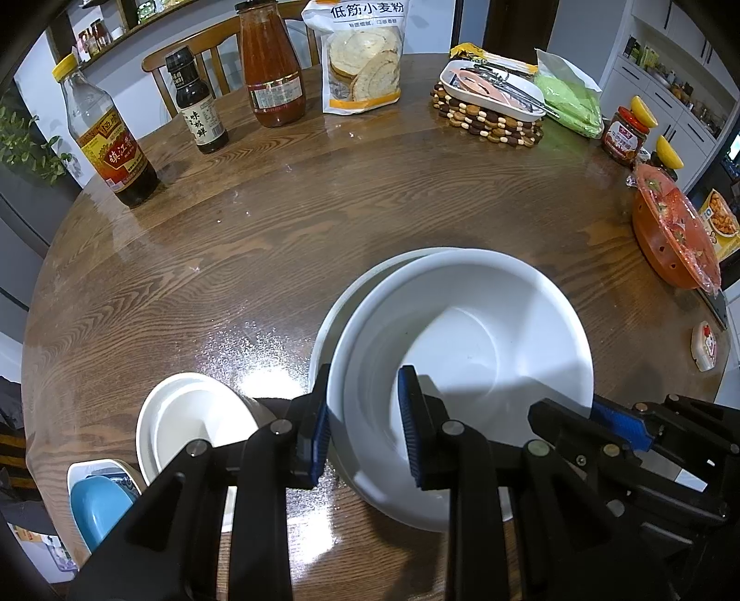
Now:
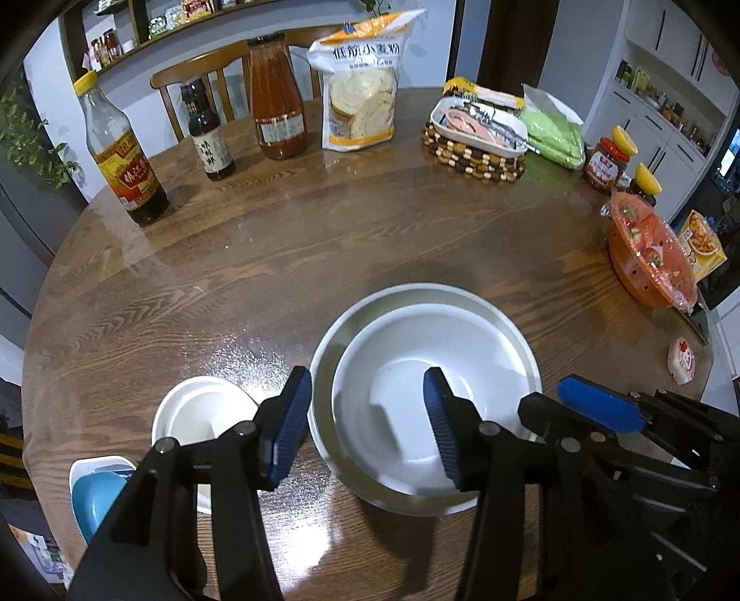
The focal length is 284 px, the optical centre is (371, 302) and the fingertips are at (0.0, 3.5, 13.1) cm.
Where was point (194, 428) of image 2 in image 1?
[185, 427]
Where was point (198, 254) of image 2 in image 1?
[188, 232]
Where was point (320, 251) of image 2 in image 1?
[321, 221]
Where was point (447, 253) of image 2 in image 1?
[465, 220]
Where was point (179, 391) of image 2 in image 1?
[163, 390]
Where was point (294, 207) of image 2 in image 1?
[292, 175]
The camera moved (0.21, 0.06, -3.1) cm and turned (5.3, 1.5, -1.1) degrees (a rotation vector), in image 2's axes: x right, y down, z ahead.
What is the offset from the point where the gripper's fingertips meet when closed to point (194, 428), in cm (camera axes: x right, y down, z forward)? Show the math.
Match in image 1: (185, 427)
Lens distortion: too large to triangulate
Estimated depth: about 15.4 cm
Right of the camera: about -12.2 cm
Down from the camera: about 8.7 cm
From the fingertips = (right, down, depth) - fingertips = (-12.2, 8.7, 15.4) - (0.0, 3.5, 13.1) = (-12.2, 5.2, 2.3) cm
Between the fingers? no
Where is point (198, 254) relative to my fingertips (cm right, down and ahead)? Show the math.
Match in image 1: (188, 232)
Lens distortion: too large to triangulate
Estimated depth: about 26.7 cm
Right of the camera: about -19.0 cm
Down from the camera: about -5.3 cm
From the fingertips = (right, down, depth) - fingertips = (-19.0, -5.3, 26.7) - (0.0, 3.5, 13.1) = (-19.0, -8.8, 13.6) cm
Between the fingers? no
